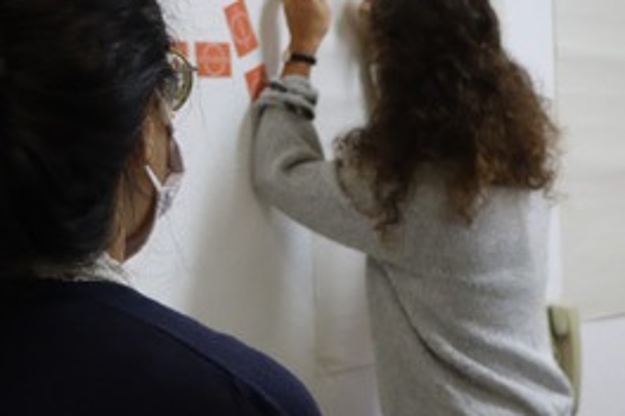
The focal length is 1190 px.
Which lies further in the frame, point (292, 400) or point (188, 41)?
point (188, 41)

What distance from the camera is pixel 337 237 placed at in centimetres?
182

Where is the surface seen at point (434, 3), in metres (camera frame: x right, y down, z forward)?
(0.19, -0.32, 1.82)

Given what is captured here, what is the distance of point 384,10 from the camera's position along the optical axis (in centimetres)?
186

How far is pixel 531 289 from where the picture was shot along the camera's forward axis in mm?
1865

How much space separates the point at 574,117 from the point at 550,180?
0.57m

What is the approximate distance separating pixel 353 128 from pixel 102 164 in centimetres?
113

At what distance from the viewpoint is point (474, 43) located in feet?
5.93

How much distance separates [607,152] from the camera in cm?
245

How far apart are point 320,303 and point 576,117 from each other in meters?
0.74

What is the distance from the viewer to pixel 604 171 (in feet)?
8.03

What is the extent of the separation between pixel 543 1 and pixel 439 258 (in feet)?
2.48

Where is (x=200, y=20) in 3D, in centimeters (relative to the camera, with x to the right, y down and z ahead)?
(-17, -28, 179)

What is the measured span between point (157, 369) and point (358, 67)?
52.0 inches

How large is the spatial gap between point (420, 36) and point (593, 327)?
2.92 feet

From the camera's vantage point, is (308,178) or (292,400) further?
(308,178)

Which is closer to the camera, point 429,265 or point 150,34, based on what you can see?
point 150,34

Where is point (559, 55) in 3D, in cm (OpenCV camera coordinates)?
(49, -30, 235)

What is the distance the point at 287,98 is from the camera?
6.03ft

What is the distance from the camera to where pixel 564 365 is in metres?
2.27

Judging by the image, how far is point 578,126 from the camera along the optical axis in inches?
94.3
